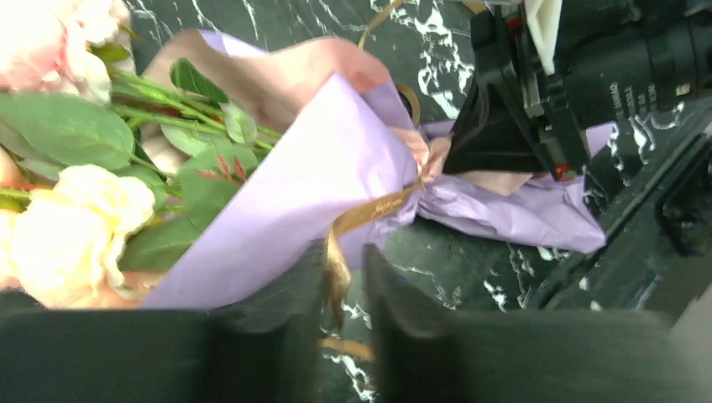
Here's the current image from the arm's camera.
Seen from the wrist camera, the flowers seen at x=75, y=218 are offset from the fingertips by ten centimetres left.
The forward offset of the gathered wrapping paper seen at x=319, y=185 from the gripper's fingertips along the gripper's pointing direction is three centimetres.
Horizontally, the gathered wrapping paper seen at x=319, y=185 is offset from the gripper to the left.
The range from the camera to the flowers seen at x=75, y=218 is fourteen centimetres.
